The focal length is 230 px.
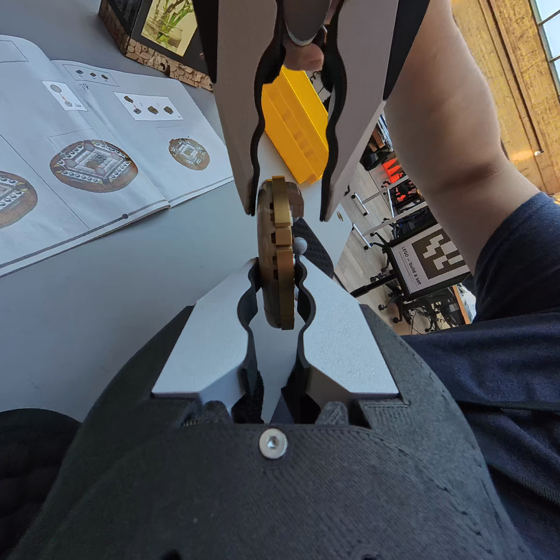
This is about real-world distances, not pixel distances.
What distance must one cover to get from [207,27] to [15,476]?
0.801ft

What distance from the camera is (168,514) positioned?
4.1cm

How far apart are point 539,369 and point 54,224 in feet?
1.50

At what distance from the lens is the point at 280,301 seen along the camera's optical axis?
12.8 cm

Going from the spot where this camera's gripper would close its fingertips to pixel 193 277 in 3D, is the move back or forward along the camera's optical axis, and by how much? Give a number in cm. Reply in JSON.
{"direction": "forward", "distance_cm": 12.2}

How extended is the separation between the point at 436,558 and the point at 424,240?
0.95 metres

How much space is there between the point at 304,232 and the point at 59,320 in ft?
1.30

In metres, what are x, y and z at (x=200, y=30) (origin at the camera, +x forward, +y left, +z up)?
(0.102, 0.034, 0.108)

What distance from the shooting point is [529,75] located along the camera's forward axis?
4.40 meters

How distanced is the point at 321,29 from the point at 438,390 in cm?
20.5

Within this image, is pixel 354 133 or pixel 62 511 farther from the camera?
pixel 354 133

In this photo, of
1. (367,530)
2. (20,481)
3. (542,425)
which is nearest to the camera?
(367,530)

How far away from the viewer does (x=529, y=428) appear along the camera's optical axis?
0.20 meters

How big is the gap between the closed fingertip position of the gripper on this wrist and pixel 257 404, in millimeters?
200

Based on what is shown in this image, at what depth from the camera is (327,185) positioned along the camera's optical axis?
13.0 cm

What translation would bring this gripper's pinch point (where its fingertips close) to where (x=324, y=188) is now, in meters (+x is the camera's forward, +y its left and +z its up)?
(-0.019, -0.026, 0.037)

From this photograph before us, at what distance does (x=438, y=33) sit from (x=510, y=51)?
714.4 cm

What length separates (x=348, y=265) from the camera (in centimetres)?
256.7

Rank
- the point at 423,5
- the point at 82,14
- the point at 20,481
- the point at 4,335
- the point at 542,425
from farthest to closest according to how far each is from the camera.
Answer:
the point at 82,14 → the point at 542,425 → the point at 4,335 → the point at 20,481 → the point at 423,5

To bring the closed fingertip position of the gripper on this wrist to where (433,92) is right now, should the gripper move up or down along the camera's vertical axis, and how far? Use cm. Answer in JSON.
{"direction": "up", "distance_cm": 16.0}

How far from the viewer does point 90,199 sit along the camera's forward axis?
217 millimetres

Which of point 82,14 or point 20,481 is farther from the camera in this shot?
point 82,14

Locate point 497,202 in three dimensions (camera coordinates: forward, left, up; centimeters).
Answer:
(27.3, -25.3, 9.0)

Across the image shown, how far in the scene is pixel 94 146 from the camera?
228 mm

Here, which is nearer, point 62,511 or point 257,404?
point 62,511

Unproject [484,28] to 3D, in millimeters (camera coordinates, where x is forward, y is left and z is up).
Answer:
(4362, -3804, 4676)

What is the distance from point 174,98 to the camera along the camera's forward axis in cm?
36.2
